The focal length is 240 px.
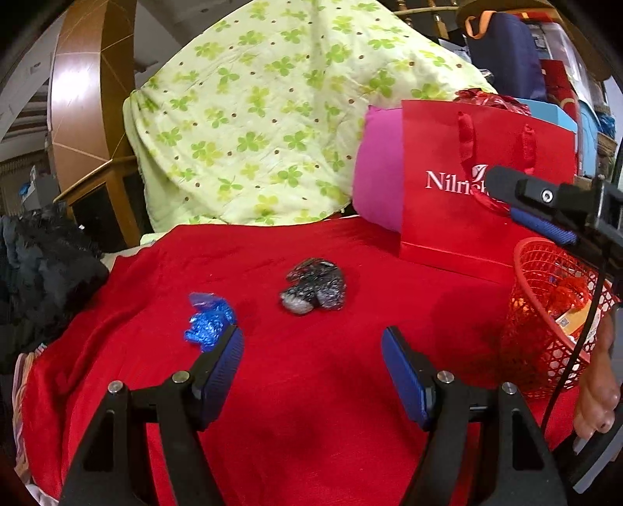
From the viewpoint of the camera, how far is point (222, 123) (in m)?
0.820

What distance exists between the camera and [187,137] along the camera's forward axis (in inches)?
31.65

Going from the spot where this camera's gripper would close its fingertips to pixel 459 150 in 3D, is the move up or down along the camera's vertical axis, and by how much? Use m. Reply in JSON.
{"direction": "up", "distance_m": 0.236}

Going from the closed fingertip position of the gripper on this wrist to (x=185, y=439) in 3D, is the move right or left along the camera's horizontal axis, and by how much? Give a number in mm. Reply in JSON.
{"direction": "left", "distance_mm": 34}

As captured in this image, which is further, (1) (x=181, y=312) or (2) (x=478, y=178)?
(1) (x=181, y=312)

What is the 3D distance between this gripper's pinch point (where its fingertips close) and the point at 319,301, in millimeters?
264

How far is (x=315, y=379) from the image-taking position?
11.29 inches

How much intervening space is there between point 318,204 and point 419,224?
0.519m

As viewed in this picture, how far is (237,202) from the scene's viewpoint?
835mm

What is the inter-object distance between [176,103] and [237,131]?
0.335m

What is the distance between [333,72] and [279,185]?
0.495 m

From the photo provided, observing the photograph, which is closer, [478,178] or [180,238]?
[478,178]

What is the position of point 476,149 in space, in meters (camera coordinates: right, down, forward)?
(0.281, -0.200, 0.297)

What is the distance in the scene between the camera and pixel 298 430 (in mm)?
226

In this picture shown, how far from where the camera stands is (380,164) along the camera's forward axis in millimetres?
565

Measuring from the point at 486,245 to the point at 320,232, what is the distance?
0.455 metres

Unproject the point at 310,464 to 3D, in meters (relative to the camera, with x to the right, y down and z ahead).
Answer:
(0.000, 0.207, 0.187)

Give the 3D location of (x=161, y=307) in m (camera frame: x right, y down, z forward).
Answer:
(-0.351, 0.094, 0.479)

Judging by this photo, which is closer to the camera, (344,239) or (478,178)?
(478,178)

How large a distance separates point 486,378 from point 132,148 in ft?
4.526

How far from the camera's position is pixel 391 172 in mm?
533

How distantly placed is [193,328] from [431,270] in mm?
447

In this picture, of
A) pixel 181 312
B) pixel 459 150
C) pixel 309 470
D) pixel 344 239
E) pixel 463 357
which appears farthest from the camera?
pixel 344 239

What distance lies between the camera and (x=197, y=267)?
59.2cm

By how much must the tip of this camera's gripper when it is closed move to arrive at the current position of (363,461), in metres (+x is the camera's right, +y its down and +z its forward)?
(0.055, 0.164, 0.051)

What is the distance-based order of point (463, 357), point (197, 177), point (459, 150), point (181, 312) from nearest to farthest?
point (463, 357) → point (459, 150) → point (181, 312) → point (197, 177)

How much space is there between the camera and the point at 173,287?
0.543 meters
